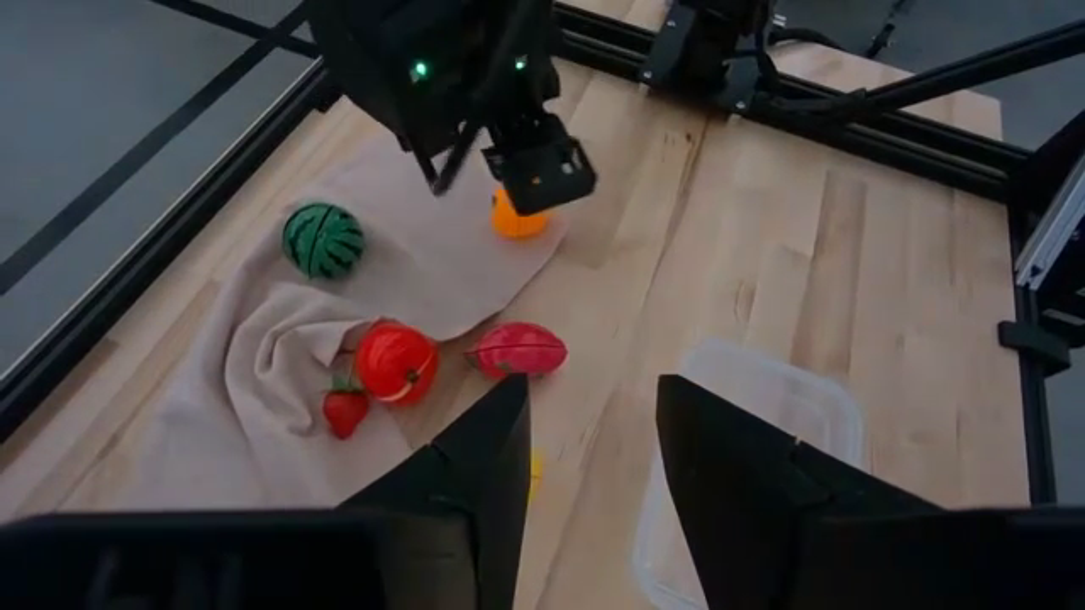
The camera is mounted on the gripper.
(1) Pick the bigger one in real life: the small red strawberry at <344, 400> or the green striped ball.
Solution: the green striped ball
(2) What is the camera-frame offset (left/right, up/down, forward/back) of the small red strawberry at <344, 400> relative to the green striped ball at <322, 231>? A rough figure will do.
Solution: 3 centimetres to the right, 13 centimetres down, 4 centimetres back
(3) The camera is staying still. Which way should the beige cloth at <243, 449> move so it's centred from side to side in the photo?
Solution: right
(4) With respect to the picture, does the green striped ball head down or up to reach the beige cloth at <243, 449>?
Solution: down
